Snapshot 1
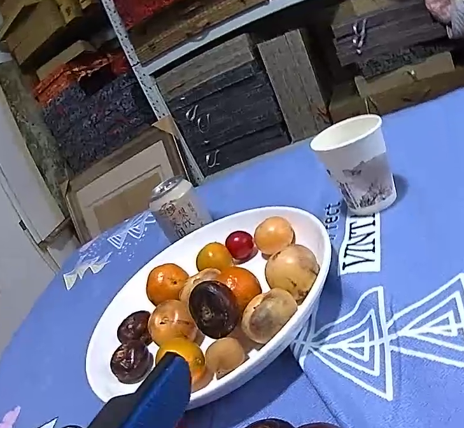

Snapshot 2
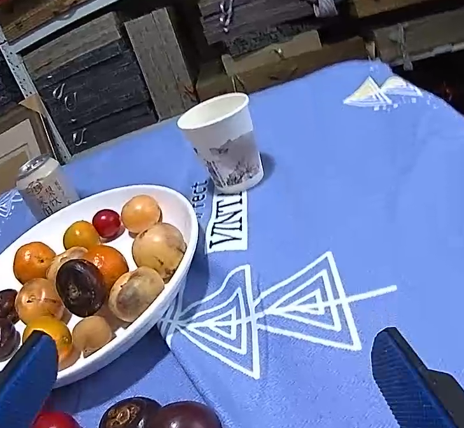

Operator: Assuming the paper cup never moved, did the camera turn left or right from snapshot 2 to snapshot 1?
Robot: left
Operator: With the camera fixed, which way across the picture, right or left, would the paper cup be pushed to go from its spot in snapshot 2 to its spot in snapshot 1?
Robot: right
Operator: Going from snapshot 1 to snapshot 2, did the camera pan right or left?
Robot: right
